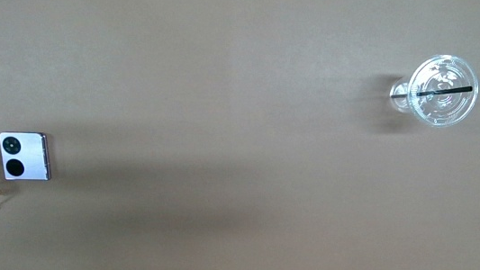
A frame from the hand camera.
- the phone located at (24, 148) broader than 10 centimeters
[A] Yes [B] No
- B
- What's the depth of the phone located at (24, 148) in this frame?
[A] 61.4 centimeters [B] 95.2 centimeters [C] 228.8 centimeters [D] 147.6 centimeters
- A
